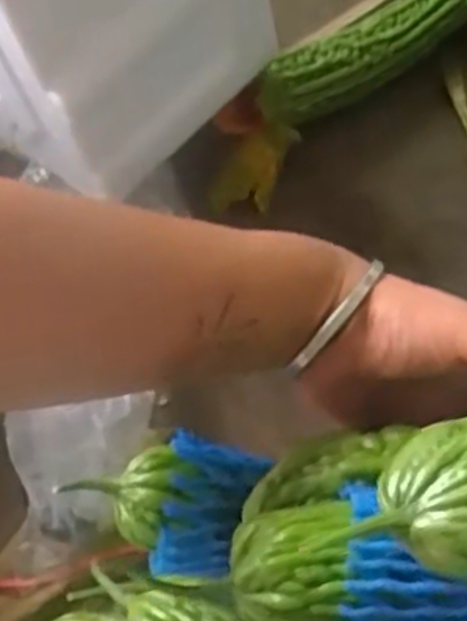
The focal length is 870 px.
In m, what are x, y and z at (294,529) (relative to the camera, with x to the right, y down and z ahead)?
(0.021, 0.077, 0.313)

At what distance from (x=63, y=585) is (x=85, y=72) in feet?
0.875

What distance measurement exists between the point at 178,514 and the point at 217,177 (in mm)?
263

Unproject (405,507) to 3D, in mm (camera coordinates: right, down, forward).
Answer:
(51, 59, 265)

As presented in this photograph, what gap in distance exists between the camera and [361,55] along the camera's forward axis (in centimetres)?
57.4

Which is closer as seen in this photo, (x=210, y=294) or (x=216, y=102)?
(x=210, y=294)

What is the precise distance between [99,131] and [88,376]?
19.4 cm

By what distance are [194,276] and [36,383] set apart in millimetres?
66

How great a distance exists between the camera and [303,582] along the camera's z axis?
0.306 m

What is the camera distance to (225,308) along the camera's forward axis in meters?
0.329

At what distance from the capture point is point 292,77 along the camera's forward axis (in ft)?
1.839

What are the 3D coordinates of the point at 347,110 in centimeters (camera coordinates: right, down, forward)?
(7.7, -13.5, 58.0)

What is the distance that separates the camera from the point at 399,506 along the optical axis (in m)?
0.267

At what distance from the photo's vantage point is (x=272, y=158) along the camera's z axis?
56.6 cm

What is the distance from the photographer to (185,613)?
39.7cm

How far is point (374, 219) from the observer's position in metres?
0.578

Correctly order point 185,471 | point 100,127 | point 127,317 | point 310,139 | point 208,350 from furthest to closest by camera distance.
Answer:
point 310,139
point 100,127
point 185,471
point 208,350
point 127,317

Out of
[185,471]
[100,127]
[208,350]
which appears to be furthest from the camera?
[100,127]

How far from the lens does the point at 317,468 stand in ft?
1.167

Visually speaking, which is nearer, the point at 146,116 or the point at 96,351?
the point at 96,351

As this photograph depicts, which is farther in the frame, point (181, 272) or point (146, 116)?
point (146, 116)

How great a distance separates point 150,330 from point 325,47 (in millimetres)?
331

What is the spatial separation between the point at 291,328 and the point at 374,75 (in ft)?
0.965
